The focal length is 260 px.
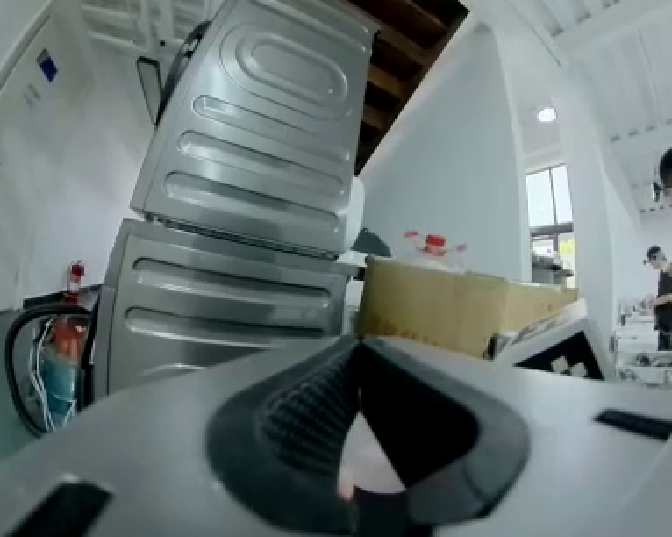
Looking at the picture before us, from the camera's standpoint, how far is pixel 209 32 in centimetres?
45.3

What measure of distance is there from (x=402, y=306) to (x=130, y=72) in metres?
3.086

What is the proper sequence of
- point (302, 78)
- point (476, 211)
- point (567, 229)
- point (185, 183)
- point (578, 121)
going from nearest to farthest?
point (185, 183) < point (302, 78) < point (476, 211) < point (578, 121) < point (567, 229)

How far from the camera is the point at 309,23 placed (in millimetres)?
555

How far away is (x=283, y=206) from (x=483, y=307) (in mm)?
500

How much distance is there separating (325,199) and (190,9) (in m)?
2.175

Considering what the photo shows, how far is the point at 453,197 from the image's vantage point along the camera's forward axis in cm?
128.5

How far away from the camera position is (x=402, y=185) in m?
1.664

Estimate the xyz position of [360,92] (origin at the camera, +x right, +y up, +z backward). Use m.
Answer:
(0.064, 0.504, -0.647)

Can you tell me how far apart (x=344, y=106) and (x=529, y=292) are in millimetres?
673

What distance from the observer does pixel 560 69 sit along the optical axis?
1123 millimetres

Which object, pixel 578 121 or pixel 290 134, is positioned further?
pixel 578 121

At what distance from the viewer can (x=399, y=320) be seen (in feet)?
2.545

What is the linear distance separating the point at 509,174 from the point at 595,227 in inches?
37.04

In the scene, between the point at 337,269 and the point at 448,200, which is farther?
the point at 448,200

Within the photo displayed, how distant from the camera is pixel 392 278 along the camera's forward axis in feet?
2.746

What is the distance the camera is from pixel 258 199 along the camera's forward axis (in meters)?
0.544

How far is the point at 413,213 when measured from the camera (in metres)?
1.549

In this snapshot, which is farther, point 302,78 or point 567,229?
point 567,229

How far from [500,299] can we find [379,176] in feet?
5.193

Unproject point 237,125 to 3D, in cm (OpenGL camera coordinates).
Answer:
(-22.3, 30.3, -50.9)

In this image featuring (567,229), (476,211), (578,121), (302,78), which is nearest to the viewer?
(302,78)

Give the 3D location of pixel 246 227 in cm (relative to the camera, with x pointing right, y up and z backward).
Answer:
(-18.6, 8.1, -53.6)
